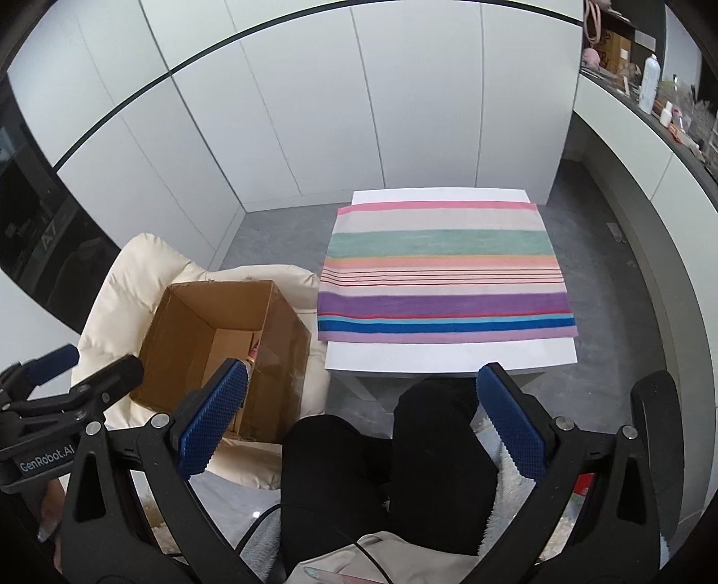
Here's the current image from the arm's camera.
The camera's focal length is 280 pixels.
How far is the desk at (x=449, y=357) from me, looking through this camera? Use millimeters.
Roughly 508 mm from the viewpoint.
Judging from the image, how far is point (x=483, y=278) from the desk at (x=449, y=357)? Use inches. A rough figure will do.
I'd say 8 in.
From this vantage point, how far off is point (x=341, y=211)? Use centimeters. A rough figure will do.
78 cm, roughly.
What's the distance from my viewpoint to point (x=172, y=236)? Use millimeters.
Maybe 1048 mm.
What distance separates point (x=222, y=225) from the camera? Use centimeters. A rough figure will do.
141 cm, roughly.
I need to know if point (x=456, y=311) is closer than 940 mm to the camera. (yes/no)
yes
